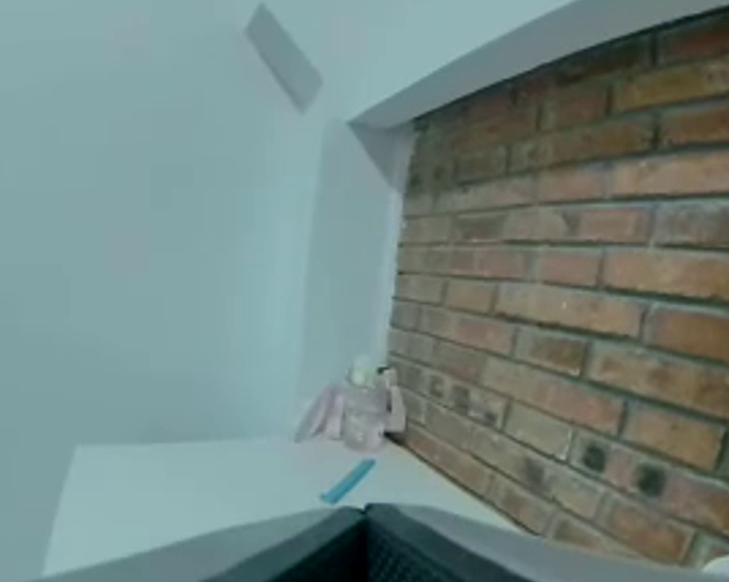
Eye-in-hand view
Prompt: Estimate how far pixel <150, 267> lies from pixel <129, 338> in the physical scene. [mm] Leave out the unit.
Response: 153

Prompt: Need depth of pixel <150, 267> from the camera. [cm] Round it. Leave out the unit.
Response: 79

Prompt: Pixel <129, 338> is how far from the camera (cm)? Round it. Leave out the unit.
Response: 77

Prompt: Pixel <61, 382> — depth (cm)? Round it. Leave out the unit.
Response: 71

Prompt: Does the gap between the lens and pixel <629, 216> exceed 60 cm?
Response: no

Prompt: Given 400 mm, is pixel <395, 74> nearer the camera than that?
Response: no

